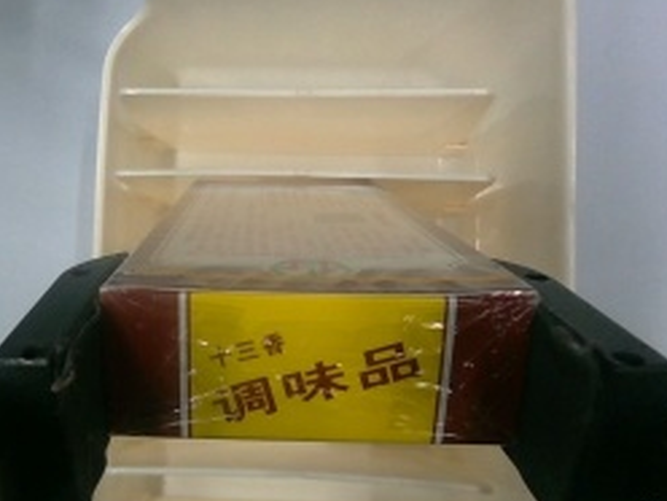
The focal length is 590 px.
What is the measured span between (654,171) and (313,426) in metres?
0.240

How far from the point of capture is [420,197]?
0.700ft

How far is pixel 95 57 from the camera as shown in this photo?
0.254m

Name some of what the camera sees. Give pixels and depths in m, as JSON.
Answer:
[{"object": "flat box", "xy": [318, 354], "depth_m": 0.079}]

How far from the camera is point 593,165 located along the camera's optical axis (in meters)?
0.269

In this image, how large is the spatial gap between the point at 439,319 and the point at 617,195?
0.217 meters

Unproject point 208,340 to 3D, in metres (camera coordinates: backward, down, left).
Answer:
(-0.077, 0.012, 0.017)

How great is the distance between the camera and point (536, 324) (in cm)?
8.4

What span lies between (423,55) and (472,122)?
36 millimetres

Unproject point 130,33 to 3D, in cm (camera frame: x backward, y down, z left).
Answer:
(-20.3, -7.8, 7.3)

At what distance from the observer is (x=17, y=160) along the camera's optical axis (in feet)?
0.809

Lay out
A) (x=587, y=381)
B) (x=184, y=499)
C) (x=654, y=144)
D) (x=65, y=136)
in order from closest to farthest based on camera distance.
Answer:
(x=587, y=381)
(x=184, y=499)
(x=65, y=136)
(x=654, y=144)

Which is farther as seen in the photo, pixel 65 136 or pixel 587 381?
pixel 65 136

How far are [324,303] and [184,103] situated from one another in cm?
14.7

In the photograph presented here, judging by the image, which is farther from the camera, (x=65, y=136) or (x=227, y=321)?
(x=65, y=136)

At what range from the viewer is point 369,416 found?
3.26 inches

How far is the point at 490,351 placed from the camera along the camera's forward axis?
0.084 metres

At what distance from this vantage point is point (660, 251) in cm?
26.8
